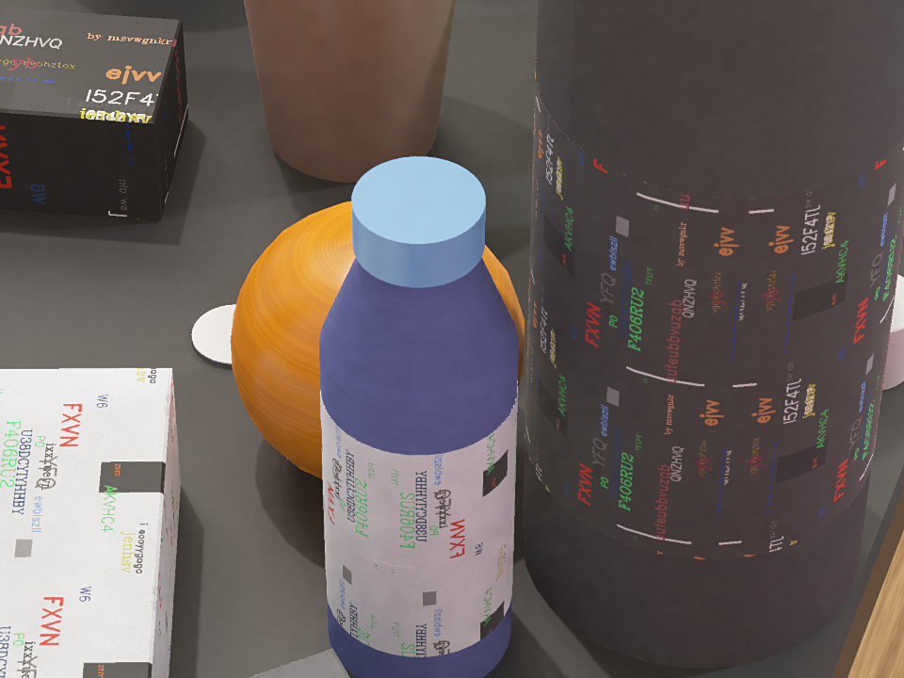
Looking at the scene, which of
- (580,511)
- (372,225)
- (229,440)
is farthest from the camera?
(229,440)

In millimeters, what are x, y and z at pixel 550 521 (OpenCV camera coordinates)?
(25, 45, 799)

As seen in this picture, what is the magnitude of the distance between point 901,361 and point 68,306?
0.23 meters

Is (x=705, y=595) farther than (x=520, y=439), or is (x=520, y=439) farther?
(x=520, y=439)

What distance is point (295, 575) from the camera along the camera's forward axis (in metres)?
0.83

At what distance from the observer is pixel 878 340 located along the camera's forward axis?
75.7 centimetres

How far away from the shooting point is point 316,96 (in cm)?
91.6

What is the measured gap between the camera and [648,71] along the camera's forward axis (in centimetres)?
68.1

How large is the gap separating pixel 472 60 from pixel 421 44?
0.246 ft

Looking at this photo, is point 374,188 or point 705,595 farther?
point 705,595

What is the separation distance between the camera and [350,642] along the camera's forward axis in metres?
0.79

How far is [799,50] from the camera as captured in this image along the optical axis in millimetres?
671

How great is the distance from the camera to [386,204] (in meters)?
0.71

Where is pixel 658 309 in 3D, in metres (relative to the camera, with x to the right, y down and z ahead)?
(0.047, -0.007, 0.725)

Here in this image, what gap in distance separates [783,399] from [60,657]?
0.18 m

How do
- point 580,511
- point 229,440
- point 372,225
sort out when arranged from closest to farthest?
point 372,225, point 580,511, point 229,440

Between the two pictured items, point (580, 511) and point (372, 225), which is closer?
point (372, 225)

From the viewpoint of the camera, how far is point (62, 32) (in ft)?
3.05

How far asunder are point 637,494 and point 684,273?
0.07m

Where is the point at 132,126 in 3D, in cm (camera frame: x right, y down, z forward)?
(-9.0, -6.0, 90.3)

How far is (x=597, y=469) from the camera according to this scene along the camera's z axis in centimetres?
76.9

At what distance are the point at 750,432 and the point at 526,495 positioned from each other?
3.35 inches

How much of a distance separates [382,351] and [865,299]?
11.2 cm
